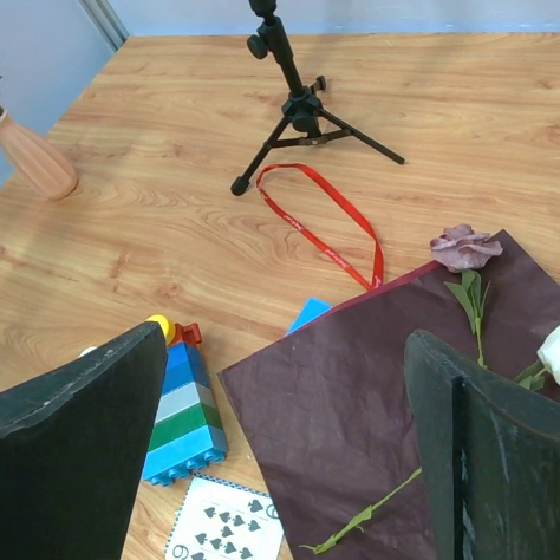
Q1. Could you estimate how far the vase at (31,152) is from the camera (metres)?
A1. I'd say 0.630 metres.

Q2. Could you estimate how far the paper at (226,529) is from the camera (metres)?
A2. I'd say 0.383 metres.

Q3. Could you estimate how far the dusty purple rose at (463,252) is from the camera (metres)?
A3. I'd say 0.405 metres.

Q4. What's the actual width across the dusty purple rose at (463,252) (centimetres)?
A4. Probably around 5.3 centimetres.

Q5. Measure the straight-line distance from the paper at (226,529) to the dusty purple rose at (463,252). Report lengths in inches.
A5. I'd say 11.1 inches.

